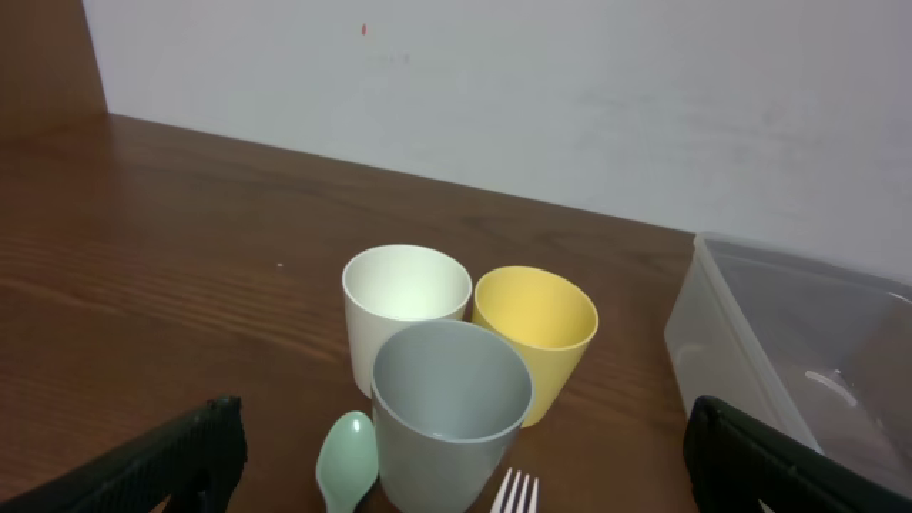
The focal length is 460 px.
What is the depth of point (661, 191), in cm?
59.3
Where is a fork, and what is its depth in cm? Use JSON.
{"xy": [502, 492], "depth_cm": 25.8}
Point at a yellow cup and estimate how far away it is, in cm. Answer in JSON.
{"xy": [533, 307], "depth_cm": 31.7}
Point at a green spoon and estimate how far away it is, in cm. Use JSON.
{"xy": [346, 462], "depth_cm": 25.5}
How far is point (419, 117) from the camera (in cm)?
58.5
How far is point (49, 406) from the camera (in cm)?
25.9
